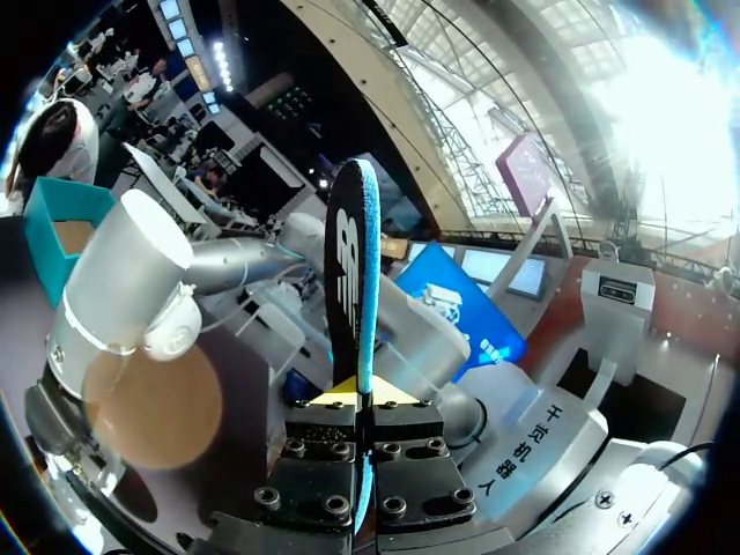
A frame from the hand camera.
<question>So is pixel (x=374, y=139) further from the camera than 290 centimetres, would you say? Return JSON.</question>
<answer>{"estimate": true}</answer>
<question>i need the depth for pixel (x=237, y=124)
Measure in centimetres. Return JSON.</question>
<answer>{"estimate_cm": 484}</answer>
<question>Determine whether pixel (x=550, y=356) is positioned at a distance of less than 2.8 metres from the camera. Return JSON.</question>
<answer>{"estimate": true}</answer>
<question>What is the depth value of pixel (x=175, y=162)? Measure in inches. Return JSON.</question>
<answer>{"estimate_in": 175}</answer>
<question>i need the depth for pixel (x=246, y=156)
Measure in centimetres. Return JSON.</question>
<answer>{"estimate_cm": 516}</answer>
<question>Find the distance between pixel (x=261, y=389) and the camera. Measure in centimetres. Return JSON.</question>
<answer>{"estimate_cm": 78}</answer>
